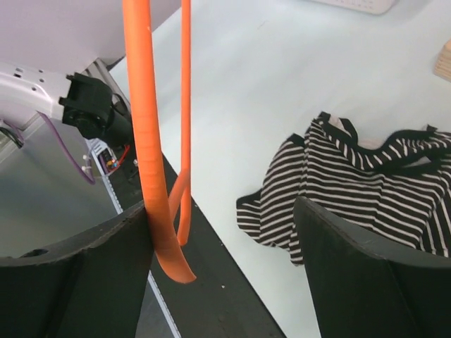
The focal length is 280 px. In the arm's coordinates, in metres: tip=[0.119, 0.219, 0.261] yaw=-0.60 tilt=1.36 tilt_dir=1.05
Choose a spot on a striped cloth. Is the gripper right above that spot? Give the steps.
Striped cloth: pixel (387, 186)
Spot straight below the gripper: (296, 258)
Error right in the image ≈ 0.109 m
Error up in the image ≈ 0.061 m
Image right, in the arm's axes = (cos(yaw), sin(yaw)) = (cos(-0.60), sin(-0.60)) = (0.825, -0.565)
Image up, in the arm's axes = (-sin(yaw), cos(yaw)) = (0.565, 0.825)
Move = error right · image right + error up · image up = 0.109 · (0.825, -0.565) + 0.061 · (0.565, 0.825) = (0.124, -0.011) m
New position = tip + move = (0.119, 0.219) + (0.124, -0.011) = (0.243, 0.208) m
Length of the move = √(0.124² + (-0.011)²) = 0.124 m
Lined up (within 0.02 m)? 0.124 ≥ 0.02, so no
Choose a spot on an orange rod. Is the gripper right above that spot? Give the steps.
Orange rod: pixel (137, 10)
Spot straight below the gripper: (296, 258)
Error right in the image ≈ 0.003 m
Error up in the image ≈ 0.042 m
Image right, in the arm's axes = (cos(yaw), sin(yaw)) = (cos(-0.60), sin(-0.60)) = (0.825, -0.565)
Image up, in the arm's axes = (-sin(yaw), cos(yaw)) = (0.565, 0.825)
Move = error right · image right + error up · image up = 0.003 · (0.825, -0.565) + 0.042 · (0.565, 0.825) = (0.026, 0.033) m
New position = tip + move = (0.119, 0.219) + (0.026, 0.033) = (0.145, 0.252) m
Length of the move = √(0.026² + 0.033²) = 0.042 m
Lined up (within 0.02 m)? 0.042 ≥ 0.02, so no
